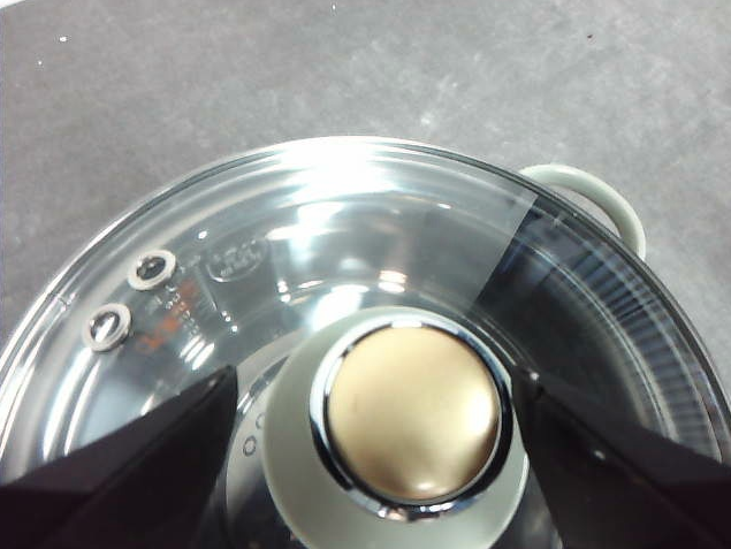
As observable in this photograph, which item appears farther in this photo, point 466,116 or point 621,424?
point 466,116

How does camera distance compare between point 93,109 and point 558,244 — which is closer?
point 558,244

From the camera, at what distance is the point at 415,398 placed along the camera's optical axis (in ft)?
0.391

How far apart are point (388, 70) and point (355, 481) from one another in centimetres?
38.3

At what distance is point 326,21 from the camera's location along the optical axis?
451mm

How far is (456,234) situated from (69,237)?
257mm

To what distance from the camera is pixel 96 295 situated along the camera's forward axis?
7.20 inches

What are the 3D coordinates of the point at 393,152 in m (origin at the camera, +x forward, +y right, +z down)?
(0.225, 0.012, -0.053)

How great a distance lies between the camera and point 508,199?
22.1 cm

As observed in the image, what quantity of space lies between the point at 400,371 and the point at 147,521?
59 millimetres

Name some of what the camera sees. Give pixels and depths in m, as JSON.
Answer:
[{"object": "lid", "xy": [342, 228], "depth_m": 0.227}]

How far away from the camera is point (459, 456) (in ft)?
0.374

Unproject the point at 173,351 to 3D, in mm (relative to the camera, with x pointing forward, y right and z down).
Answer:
(205, -74, 30)

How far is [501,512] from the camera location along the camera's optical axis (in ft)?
0.432

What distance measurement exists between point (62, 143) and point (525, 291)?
0.335 m

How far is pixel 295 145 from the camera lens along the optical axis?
8.61 inches

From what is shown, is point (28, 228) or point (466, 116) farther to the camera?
point (466, 116)

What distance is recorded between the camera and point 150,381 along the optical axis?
19.8 centimetres
